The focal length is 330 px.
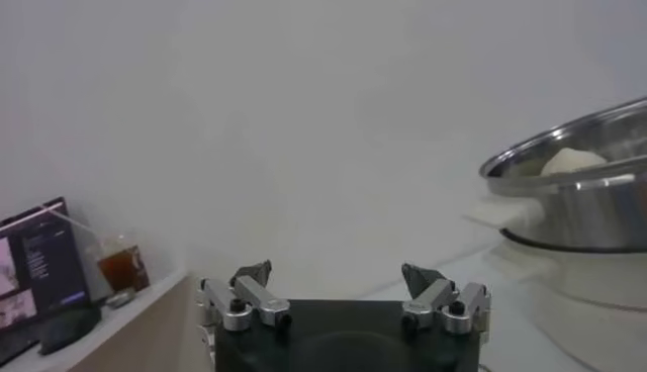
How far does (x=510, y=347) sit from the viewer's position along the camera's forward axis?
423 mm

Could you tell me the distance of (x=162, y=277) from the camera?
0.743 meters

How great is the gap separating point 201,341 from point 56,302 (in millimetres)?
318

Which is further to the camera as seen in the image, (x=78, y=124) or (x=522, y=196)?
(x=78, y=124)

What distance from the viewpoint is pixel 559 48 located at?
0.635 m

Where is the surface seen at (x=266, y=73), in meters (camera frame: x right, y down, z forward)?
(-0.120, -0.233, 0.679)

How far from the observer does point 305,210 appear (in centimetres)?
71.2

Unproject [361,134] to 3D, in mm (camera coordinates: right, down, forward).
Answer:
(75, -108, 685)

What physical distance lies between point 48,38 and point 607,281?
1003mm

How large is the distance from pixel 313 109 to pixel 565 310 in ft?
1.716

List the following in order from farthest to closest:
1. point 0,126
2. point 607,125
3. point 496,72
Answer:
1. point 0,126
2. point 496,72
3. point 607,125

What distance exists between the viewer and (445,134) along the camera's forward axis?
676 millimetres

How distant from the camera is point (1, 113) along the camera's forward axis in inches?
28.15

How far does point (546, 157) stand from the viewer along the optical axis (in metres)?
0.457

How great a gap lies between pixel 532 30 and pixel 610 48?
14.8 cm

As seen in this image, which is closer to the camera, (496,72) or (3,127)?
(496,72)

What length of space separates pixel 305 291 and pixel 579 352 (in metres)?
0.502

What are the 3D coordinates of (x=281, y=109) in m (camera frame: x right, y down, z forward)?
(-0.090, -0.160, 0.687)

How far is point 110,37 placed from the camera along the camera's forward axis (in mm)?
686

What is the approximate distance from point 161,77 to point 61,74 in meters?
0.219

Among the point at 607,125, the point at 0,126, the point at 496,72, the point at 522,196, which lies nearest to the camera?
the point at 522,196

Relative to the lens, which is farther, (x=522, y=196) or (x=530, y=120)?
(x=530, y=120)

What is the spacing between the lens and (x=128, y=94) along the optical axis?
2.292ft
